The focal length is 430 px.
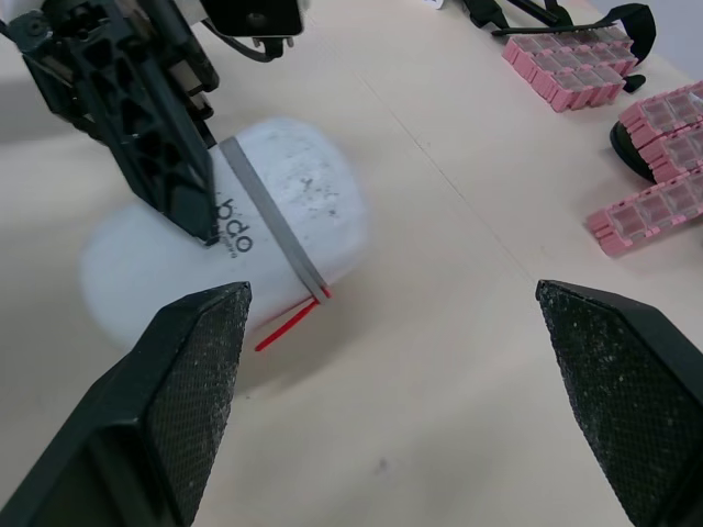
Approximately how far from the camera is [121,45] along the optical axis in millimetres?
131

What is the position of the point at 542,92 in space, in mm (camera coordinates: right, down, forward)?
(184, -168, 417)

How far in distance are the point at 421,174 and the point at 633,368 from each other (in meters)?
0.263

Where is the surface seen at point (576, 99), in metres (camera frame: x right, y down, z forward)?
(0.213, -0.158, 0.407)

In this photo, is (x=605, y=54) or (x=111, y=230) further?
(x=605, y=54)

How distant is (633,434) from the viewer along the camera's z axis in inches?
2.67

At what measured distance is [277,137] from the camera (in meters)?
0.158

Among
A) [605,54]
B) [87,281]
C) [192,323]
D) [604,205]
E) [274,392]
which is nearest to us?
[192,323]

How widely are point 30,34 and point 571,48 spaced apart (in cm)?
49.3

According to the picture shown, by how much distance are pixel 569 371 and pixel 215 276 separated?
11.0 centimetres

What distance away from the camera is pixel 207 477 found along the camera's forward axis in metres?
0.075

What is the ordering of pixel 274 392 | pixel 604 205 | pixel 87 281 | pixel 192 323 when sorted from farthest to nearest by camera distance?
pixel 604 205 → pixel 274 392 → pixel 87 281 → pixel 192 323

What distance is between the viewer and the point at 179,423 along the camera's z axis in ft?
0.210

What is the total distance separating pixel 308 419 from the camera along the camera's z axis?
0.644ft

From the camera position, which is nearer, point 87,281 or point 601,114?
point 87,281

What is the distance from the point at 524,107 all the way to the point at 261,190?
343 millimetres

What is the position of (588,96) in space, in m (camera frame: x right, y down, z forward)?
(0.227, -0.163, 0.412)

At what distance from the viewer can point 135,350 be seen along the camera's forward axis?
0.065 m

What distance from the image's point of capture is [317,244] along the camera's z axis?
154 millimetres

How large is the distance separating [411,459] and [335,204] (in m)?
0.119

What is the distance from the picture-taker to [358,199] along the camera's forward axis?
161 mm

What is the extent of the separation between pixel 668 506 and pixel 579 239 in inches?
10.73

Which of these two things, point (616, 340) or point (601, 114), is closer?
point (616, 340)
